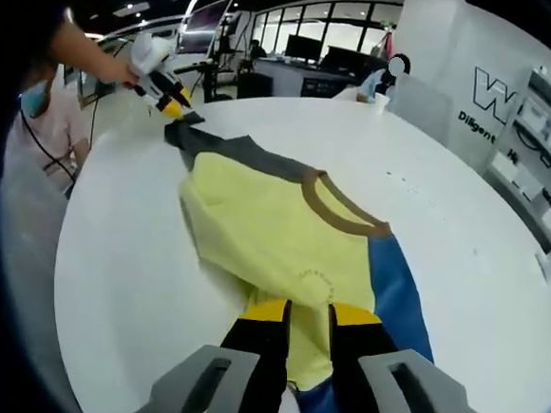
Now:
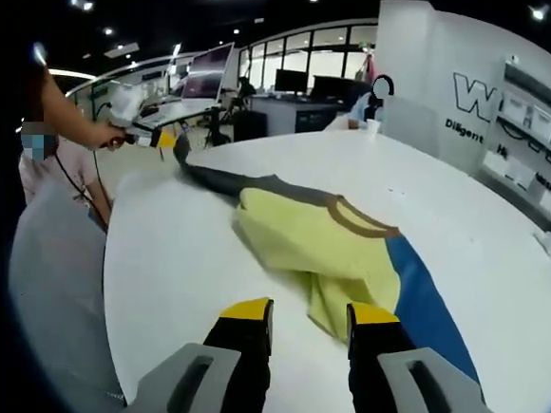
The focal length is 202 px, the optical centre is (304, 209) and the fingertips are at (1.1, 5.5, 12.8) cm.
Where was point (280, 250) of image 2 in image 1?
[217, 240]
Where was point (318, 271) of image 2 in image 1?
[264, 274]
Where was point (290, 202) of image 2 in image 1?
[255, 175]
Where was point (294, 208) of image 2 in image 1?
[258, 183]
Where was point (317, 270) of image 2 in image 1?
[263, 272]
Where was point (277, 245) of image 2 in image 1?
[213, 233]
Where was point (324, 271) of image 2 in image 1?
[273, 274]
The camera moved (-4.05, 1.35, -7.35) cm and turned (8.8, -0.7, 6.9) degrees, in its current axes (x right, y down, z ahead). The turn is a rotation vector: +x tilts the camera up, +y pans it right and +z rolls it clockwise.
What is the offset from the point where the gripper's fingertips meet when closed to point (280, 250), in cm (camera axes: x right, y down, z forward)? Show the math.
Match in image 1: (217, 240)
Lens distortion: too large to triangulate
Depth ≈ 22.5 cm
Right of the camera = (x - centre x) * depth / focal length = (280 - 304) * 22.5 / 202 = -2.7 cm
Down from the camera = (y - centre y) * depth / focal length = (250 - 209) * 22.5 / 202 = 4.6 cm
Offset = (right, down, depth) - fingertips = (-2.7, 4.6, 22.5) - (1.1, 5.5, 12.8) = (-3.8, -0.9, 9.7) cm
If I closed now, would that point be between the fingertips? no
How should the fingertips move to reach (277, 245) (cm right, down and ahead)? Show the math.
Match in image 1: (213, 233)
Lens distortion: too large to triangulate
Depth ≈ 22.8 cm
Right of the camera = (x - centre x) * depth / focal length = (277 - 304) * 22.8 / 202 = -3.0 cm
Down from the camera = (y - centre y) * depth / focal length = (245 - 209) * 22.8 / 202 = 4.1 cm
Offset = (right, down, depth) - fingertips = (-3.0, 4.1, 22.8) - (1.1, 5.5, 12.8) = (-4.1, -1.4, 10.0) cm
If I closed now, would that point be between the fingertips? no
